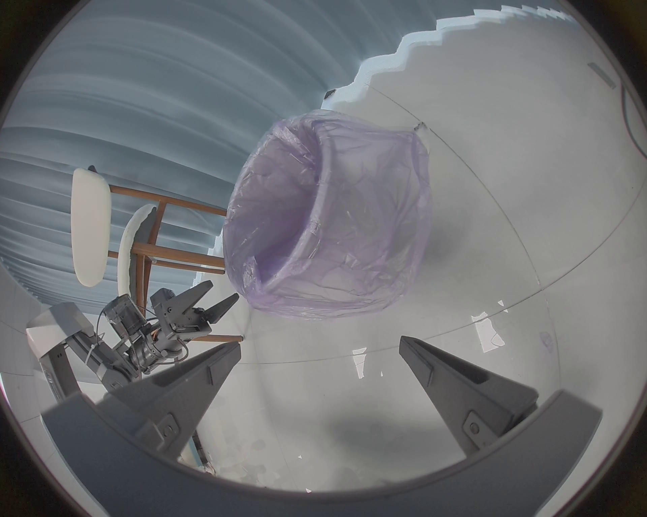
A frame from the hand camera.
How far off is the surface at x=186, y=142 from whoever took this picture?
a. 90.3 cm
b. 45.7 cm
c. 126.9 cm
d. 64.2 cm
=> b
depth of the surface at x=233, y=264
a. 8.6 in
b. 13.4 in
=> a
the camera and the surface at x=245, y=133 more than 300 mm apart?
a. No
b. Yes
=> b
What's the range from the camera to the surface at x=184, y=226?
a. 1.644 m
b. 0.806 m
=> b
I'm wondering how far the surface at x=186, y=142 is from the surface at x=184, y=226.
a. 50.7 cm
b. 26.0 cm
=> a
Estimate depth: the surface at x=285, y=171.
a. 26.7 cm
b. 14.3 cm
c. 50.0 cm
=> a
